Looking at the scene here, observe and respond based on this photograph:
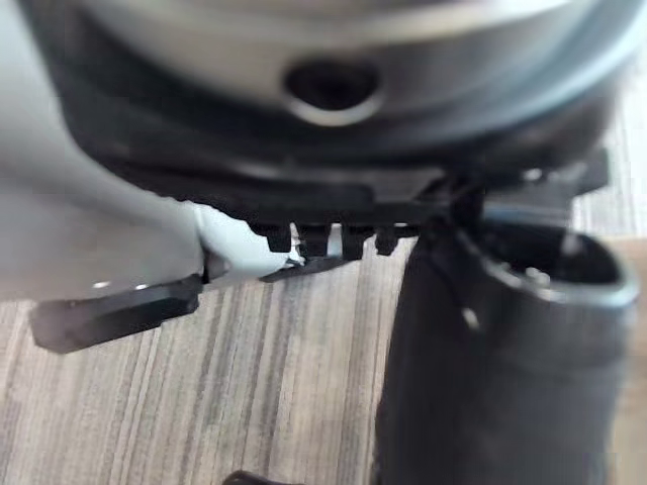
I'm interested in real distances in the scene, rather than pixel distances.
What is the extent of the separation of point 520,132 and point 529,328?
1.14 inches

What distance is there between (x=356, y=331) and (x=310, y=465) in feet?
0.824

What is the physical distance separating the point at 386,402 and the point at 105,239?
133 mm

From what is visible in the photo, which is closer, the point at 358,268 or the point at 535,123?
the point at 535,123

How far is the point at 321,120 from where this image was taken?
4.6cm

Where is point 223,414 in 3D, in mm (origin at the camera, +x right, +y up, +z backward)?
(-220, -304, -585)

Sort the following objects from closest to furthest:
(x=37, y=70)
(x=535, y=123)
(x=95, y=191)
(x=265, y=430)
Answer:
1. (x=535, y=123)
2. (x=37, y=70)
3. (x=95, y=191)
4. (x=265, y=430)

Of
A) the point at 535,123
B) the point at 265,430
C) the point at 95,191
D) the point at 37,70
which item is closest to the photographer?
the point at 535,123

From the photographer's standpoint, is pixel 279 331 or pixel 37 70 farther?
pixel 279 331

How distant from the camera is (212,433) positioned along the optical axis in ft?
1.904

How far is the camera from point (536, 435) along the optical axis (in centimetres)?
4.4

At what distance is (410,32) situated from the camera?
0.036 meters

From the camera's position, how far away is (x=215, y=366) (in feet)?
1.989

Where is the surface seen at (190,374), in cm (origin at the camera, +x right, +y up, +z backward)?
(-29.7, -23.5, -60.9)

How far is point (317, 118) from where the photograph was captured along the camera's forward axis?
46 millimetres

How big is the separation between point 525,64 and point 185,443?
0.736 meters

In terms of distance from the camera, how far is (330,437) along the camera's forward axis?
1.825 ft

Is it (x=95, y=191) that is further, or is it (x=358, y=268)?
(x=358, y=268)

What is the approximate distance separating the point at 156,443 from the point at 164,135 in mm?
732

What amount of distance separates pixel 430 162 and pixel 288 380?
0.603 meters

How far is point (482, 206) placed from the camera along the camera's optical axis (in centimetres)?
4.8

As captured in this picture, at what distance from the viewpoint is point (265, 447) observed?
0.565 metres

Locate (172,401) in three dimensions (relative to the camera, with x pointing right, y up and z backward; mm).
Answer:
(-331, -287, -603)
